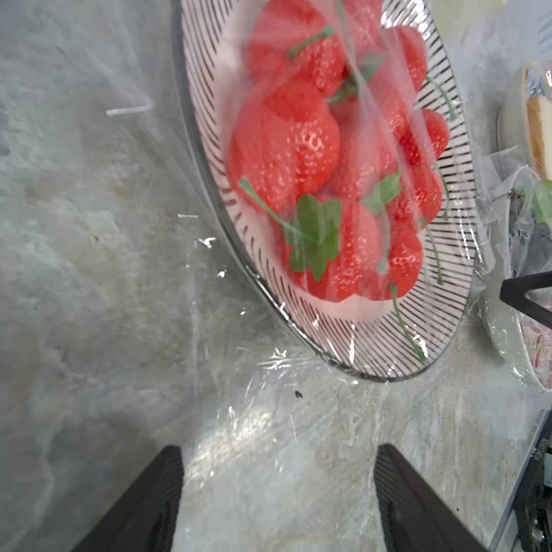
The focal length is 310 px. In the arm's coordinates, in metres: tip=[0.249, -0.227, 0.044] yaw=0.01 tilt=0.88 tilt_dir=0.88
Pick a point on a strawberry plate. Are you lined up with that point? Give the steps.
Strawberry plate: at (384, 343)
Where the gripper would land, going straight down: (233, 432)
Gap right in the picture ≈ 0.068 m
Gap up in the picture ≈ 0.030 m
Picture right, in the arm's axes = (cos(yaw), sin(yaw)) = (cos(0.01), sin(0.01)) = (1.000, 0.010)
Picture up, in the arm's axes = (-sin(yaw), cos(yaw)) = (-0.010, 1.000)
Move = gap right × picture right + gap up × picture up = 0.068 × (1.000, 0.010) + 0.030 × (-0.010, 1.000) = (0.068, 0.031) m
Target = tip + move = (0.249, -0.227) + (0.068, 0.031) = (0.317, -0.196) m
Distance to move = √(0.068² + 0.031²) = 0.075 m
Lined up (within 0.02 m)? 0.075 ≥ 0.02, so no
